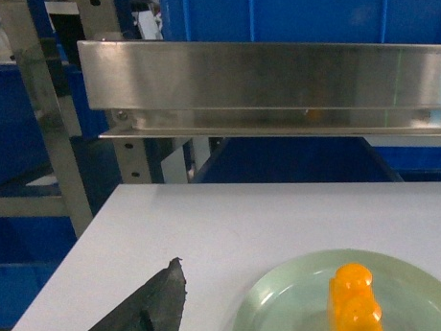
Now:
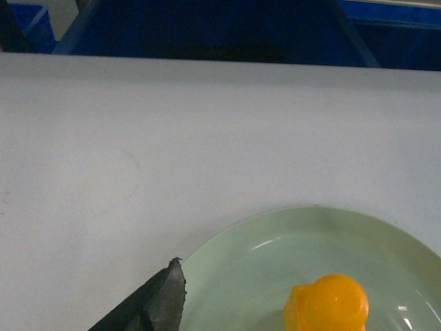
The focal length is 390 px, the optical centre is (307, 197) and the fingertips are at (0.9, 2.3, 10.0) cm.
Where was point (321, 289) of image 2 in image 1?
[343, 269]
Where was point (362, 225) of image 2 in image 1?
[381, 262]
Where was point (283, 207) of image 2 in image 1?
[327, 249]
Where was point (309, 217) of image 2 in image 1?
[344, 256]
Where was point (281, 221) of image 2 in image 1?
[326, 259]
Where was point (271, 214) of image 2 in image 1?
[318, 254]
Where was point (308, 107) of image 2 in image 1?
[348, 204]
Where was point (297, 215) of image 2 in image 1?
[336, 255]
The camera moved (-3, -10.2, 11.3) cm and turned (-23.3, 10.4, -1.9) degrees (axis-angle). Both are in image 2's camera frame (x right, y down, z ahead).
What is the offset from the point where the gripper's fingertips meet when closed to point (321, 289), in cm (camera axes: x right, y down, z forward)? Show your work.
Match in image 1: (343, 269)
Lens distortion: small
With the camera's turn undone = (343, 269) rotated by (23.3, -10.4, 1.9) degrees = (271, 108)
Shift in y = 108 - 289 = -181 px
Pixels from centre = 108 - 197 = -89 px
Depth = (focal length * move down - pixels from centre * move ahead) / shift = (390 * (-10.2) - (-89) * 11.3) / (-181) = (-3978 - (-1005.7)) / (-181) = -2972.3 / (-181) = 16.4 cm
Right of the camera = (x - centre x) * depth / focal length = (321 - 307) * 16.4 / 390 = 0.6 cm
Down from the camera = (y - centre y) * depth / focal length = (289 - 197) * 16.4 / 390 = 3.9 cm
Offset = (right, down, depth) - fingertips = (0.6, 3.9, 16.4) - (0.9, 2.3, 10.0) = (-0.3, 1.6, 6.4) cm
Would the fingertips close on that exact spot? no
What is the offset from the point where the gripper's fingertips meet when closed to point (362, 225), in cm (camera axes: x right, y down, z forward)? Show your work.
Match in image 1: (381, 262)
Lens distortion: small
With the camera's turn undone = (381, 262) rotated by (23.3, -10.4, 1.9) degrees = (309, 102)
Shift in y = 102 - 225 = -123 px
Pixels from centre = 102 - 197 = -95 px
Depth = (focal length * move down - pixels from centre * move ahead) / shift = (390 * (-10.2) - (-95) * 11.3) / (-123) = (-3978 - (-1073.5)) / (-123) = -2904.5 / (-123) = 23.6 cm
Right of the camera = (x - centre x) * depth / focal length = (362 - 307) * 23.6 / 390 = 3.3 cm
Down from the camera = (y - centre y) * depth / focal length = (225 - 197) * 23.6 / 390 = 1.7 cm
Offset = (right, down, depth) - fingertips = (3.3, 1.7, 23.6) - (0.9, 2.3, 10.0) = (2.4, -0.6, 13.6) cm
Would the fingertips close on that exact spot? no
